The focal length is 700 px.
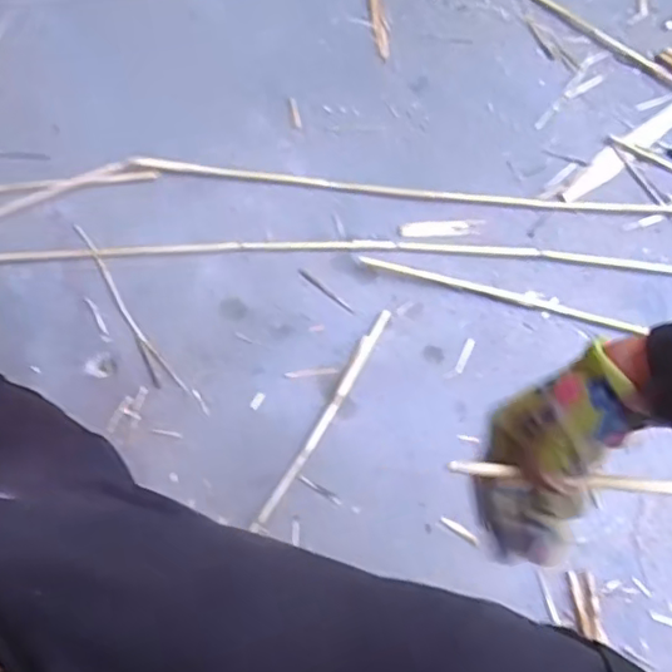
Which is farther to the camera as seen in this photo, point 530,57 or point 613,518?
point 530,57

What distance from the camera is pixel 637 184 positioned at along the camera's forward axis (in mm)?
839

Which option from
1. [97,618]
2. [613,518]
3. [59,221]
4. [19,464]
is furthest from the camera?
[59,221]

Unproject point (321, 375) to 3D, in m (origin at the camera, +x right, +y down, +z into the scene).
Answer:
(-0.016, 0.043, 0.765)

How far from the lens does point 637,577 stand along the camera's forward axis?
706 mm

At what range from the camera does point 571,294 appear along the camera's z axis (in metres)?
0.792

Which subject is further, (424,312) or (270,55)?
(270,55)

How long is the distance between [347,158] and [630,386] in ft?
1.886

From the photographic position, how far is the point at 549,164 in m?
0.839

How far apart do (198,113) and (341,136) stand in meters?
0.179

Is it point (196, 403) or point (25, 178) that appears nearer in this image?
point (196, 403)

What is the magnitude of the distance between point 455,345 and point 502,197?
0.636 feet

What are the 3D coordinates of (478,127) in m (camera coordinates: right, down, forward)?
(0.175, -0.256, 0.865)

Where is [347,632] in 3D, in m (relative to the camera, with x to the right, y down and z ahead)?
(0.006, 0.148, 0.348)

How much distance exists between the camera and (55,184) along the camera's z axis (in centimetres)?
81.2

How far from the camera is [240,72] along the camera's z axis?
88.3 cm

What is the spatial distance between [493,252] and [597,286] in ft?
0.405

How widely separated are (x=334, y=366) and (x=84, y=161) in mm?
396

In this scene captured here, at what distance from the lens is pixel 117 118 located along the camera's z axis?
0.867 metres

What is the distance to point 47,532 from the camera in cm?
33.2

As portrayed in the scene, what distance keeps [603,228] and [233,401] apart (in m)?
0.472

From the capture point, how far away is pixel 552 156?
84.2 cm

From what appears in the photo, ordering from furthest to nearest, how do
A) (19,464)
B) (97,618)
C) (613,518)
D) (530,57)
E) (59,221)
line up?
(530,57) → (59,221) → (613,518) → (19,464) → (97,618)
